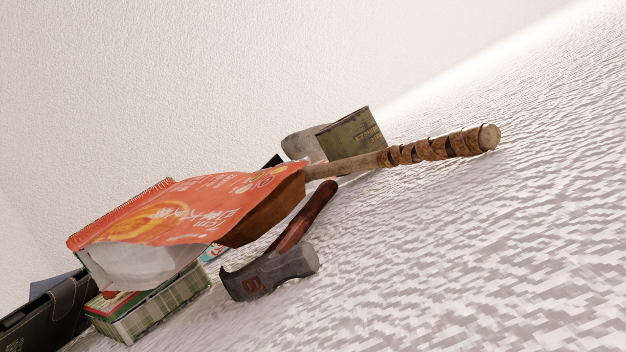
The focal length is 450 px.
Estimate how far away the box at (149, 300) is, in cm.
56.1
